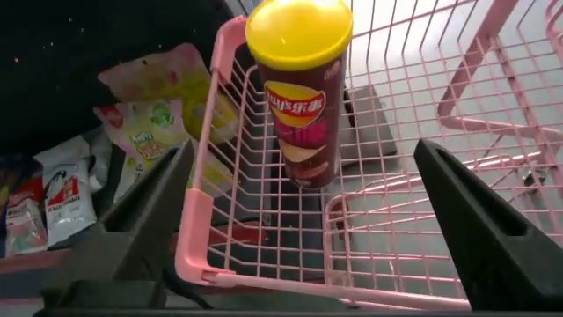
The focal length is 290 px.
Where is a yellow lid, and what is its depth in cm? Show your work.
Position in the image: (297, 29)
Endpoints: (246, 35), (351, 35)
Size in pixels = 351 - 246 = 105 px
Actual size ≈ 6.6 cm
Depth = focal length * actual size / size in pixels = 290 * 6.6 / 105 = 18.2 cm
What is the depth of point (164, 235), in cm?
9.7
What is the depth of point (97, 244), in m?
0.07
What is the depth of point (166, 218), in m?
0.10
